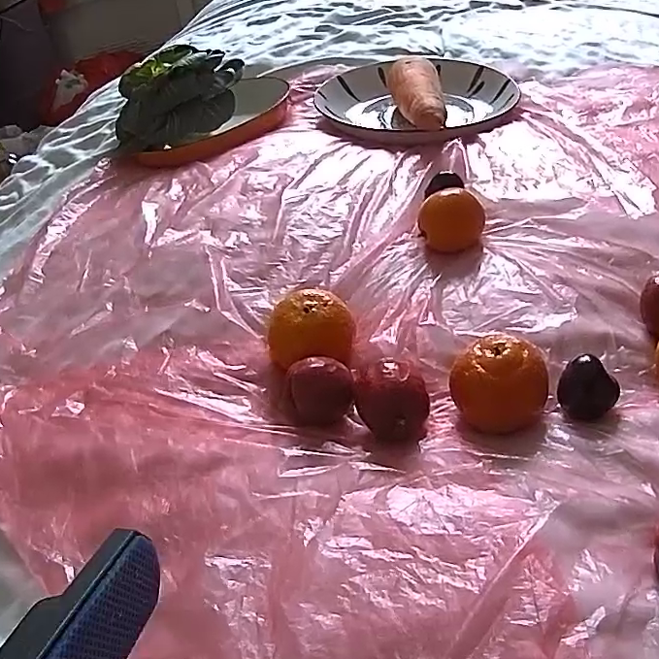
Is the 21 mm finger gap wide enough to fit the large orange @ (500, 384)? Answer yes or no. Answer: No
Can you tell me if the large orange @ (500, 384) is right or left of the plate @ (354, 99) in this shot? Answer: Right
If the gripper picked up the carrot @ (413, 86), would it bring it closer to the camera or farther from the camera to place it at the large orange @ (500, 384)? Answer: Closer
